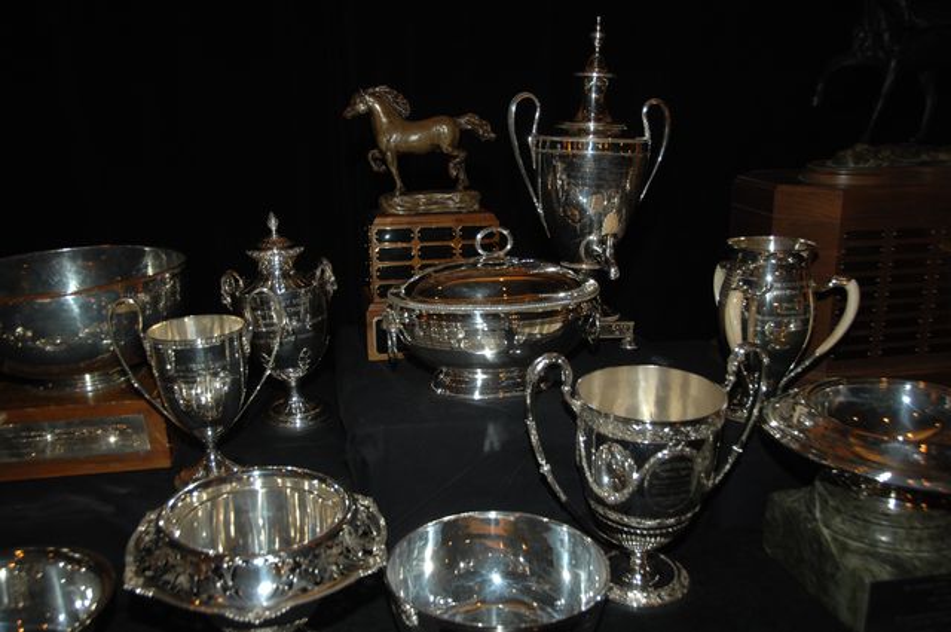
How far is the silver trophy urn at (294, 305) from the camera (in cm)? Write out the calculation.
Opposite edges: (269, 213), (301, 430)
Real span ≈ 40.1 cm
Span in pixels = √((301 − 269)² + (430 − 213)²) = 219 px
Focal length ≈ 870 px
Distance from the camera = focal length × real span / span in pixels = 870 × 40.1 / 219 = 159.3 cm
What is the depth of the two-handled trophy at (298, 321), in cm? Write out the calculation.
Opposite edges: (270, 213), (302, 430)
Real span ≈ 40.0 cm
Span in pixels = √((302 − 270)² + (430 − 213)²) = 219 px
Distance from the camera = focal length × real span / span in pixels = 870 × 40.0 / 219 = 158.9 cm
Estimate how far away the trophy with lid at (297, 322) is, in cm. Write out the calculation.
Opposite edges: (269, 213), (300, 430)
Real span ≈ 40.0 cm
Span in pixels = √((300 − 269)² + (430 − 213)²) = 219 px
Distance from the camera = focal length × real span / span in pixels = 870 × 40.0 / 219 = 158.9 cm
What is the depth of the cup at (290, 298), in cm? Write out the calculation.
Opposite edges: (269, 213), (301, 430)
Real span ≈ 40.1 cm
Span in pixels = √((301 − 269)² + (430 − 213)²) = 219 px
Distance from the camera = focal length × real span / span in pixels = 870 × 40.1 / 219 = 159.3 cm
